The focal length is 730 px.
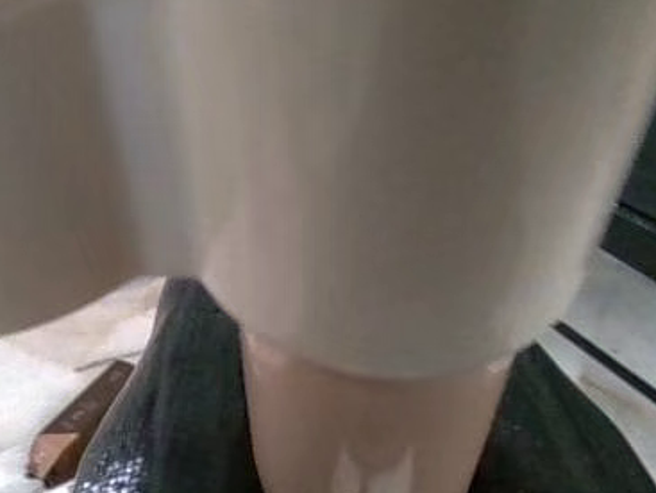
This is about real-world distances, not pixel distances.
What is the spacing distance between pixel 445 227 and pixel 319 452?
21 millimetres

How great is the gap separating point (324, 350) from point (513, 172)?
2.1 centimetres

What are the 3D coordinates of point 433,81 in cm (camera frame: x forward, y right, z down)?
(5.2, 0.7, -1.1)

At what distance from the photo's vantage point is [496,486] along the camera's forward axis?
0.208 feet

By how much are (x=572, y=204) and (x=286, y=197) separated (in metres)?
0.024

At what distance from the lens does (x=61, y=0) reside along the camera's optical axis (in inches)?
1.96

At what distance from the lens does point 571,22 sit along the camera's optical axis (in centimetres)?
5.3

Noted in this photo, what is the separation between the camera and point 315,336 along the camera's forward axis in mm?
62

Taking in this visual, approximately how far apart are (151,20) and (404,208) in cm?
2.3

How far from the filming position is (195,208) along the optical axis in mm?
59

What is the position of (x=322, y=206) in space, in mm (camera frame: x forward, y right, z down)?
(55, -1, -3)

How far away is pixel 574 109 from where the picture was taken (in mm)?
56

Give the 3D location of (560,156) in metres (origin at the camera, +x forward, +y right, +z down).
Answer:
(0.057, 0.017, -0.007)

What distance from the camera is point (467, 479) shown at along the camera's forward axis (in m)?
0.063

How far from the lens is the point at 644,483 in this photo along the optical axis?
0.070 m

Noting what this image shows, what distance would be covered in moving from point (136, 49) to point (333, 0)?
0.57 inches

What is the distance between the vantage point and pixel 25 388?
97.7 centimetres
